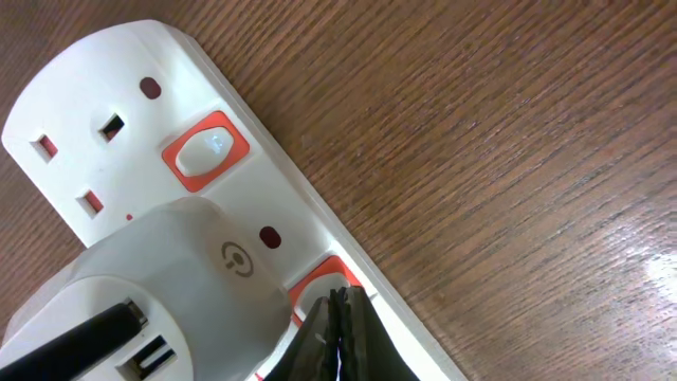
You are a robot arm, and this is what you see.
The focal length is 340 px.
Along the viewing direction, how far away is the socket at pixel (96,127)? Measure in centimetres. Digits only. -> 10.1
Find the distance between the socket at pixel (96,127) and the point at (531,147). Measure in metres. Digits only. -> 0.133
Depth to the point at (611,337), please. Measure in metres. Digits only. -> 0.111
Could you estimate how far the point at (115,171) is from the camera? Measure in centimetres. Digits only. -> 10.2
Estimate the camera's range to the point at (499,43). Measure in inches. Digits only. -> 4.1
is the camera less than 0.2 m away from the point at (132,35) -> Yes.
